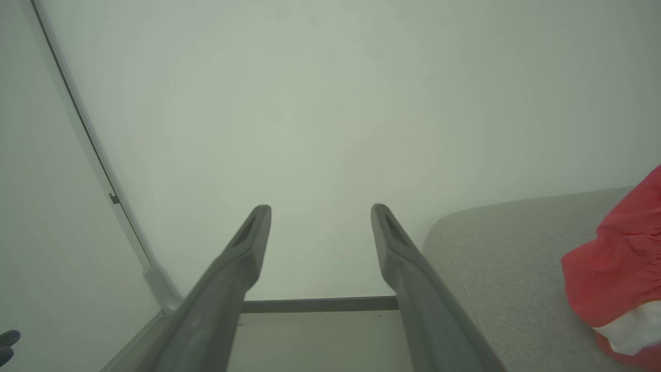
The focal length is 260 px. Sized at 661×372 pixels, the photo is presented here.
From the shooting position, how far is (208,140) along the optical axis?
0.648 meters

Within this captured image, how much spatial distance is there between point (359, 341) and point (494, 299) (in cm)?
47.2

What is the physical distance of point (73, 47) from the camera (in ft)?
1.953

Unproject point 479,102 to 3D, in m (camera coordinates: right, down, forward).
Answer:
(0.299, -0.207, 0.497)

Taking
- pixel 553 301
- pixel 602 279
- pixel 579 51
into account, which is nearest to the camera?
pixel 602 279

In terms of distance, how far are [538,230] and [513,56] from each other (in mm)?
326

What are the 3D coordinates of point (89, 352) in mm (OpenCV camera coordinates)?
(-653, 397, 639)

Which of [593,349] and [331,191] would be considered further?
[331,191]

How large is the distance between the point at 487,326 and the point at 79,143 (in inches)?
40.75

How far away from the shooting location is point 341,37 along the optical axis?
1.612 ft

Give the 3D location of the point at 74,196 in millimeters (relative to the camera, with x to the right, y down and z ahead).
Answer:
(-704, -27, 662)

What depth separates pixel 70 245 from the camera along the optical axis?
63.8 centimetres

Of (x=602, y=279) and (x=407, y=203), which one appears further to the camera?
(x=407, y=203)

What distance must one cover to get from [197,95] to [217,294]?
674mm

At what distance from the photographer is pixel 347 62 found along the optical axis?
0.510m

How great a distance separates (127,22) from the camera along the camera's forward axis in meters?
0.547

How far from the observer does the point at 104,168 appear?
0.745 meters

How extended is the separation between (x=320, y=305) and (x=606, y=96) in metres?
0.841

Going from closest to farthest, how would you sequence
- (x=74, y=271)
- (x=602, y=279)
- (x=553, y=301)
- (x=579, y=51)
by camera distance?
(x=602, y=279)
(x=553, y=301)
(x=579, y=51)
(x=74, y=271)

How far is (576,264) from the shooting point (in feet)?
0.691

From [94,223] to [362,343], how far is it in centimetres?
83.3

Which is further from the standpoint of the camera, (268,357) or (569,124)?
(268,357)

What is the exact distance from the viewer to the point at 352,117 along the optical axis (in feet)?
1.832
